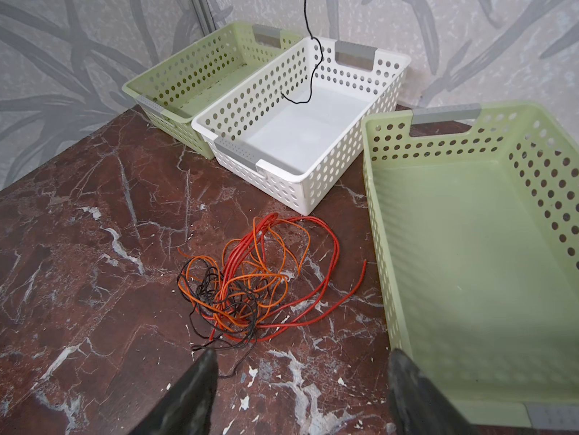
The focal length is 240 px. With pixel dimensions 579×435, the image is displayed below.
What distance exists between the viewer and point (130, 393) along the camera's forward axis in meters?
0.260

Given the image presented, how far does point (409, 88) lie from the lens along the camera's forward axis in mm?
460

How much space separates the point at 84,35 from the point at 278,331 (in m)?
0.678

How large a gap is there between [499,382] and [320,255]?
0.668 ft

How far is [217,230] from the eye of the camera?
35.7 centimetres

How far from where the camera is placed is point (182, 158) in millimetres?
458

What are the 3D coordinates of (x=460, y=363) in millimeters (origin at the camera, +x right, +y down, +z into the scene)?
(162, 129, 223)

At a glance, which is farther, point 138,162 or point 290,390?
point 138,162

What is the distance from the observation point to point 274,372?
0.813ft

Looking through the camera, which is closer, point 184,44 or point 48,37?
point 48,37

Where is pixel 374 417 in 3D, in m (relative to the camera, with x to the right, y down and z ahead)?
(0.077, 0.168, 0.216)

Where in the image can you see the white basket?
(248, 150)

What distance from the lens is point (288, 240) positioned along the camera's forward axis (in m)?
0.329

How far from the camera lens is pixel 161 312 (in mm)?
302

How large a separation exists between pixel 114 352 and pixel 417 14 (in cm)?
60.8

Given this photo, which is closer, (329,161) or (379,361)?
(379,361)

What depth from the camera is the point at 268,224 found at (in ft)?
1.092

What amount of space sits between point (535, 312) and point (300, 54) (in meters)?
0.500
